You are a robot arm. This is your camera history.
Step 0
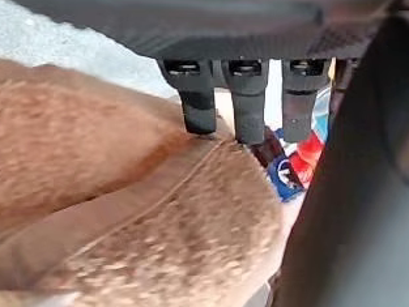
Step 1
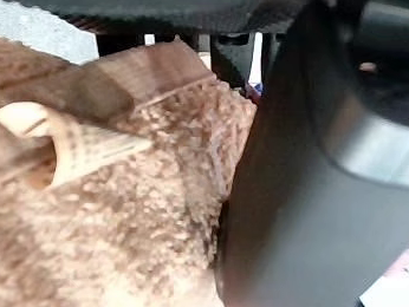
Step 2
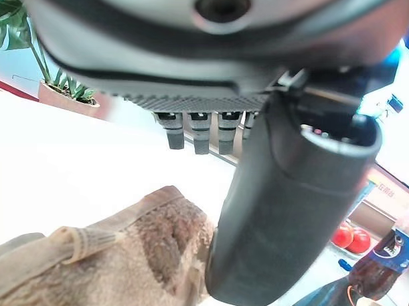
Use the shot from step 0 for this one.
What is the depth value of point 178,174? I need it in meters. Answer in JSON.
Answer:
{"answer_m": 0.134}
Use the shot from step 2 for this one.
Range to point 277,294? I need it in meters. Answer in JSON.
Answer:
{"answer_m": 0.078}
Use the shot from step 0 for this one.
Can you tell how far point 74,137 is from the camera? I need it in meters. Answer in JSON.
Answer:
{"answer_m": 0.134}
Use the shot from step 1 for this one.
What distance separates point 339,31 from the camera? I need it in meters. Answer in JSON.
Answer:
{"answer_m": 0.054}
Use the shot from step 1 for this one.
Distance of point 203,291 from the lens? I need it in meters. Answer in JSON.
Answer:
{"answer_m": 0.094}
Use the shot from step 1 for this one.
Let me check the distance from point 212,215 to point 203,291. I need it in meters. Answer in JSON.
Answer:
{"answer_m": 0.021}
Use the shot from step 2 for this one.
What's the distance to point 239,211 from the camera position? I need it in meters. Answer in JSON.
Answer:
{"answer_m": 0.070}
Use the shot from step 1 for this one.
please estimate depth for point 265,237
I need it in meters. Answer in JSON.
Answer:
{"answer_m": 0.074}
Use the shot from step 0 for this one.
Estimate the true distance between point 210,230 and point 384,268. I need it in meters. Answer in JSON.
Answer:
{"answer_m": 0.076}
